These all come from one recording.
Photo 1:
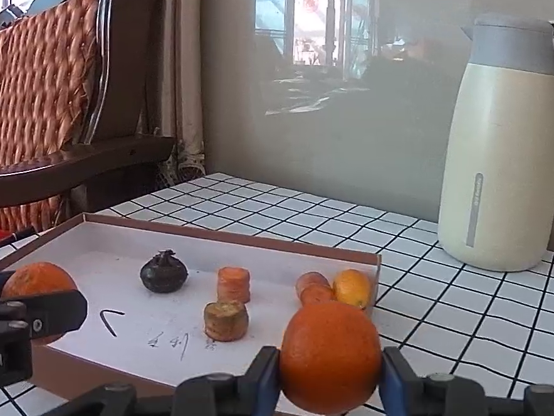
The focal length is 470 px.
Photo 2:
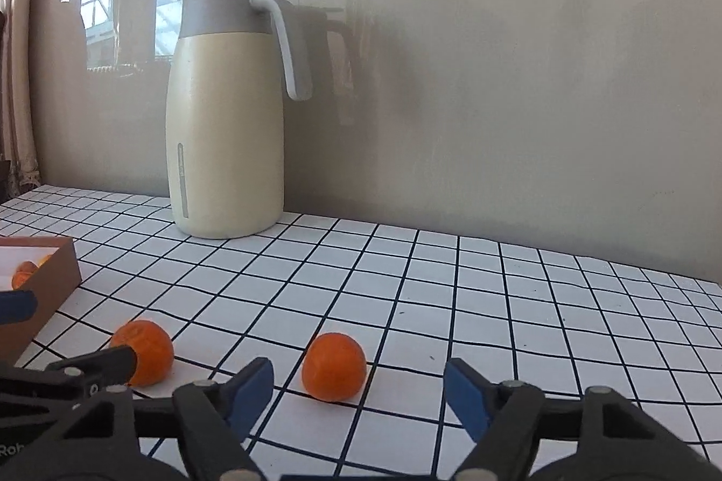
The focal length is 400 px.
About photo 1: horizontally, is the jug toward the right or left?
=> right
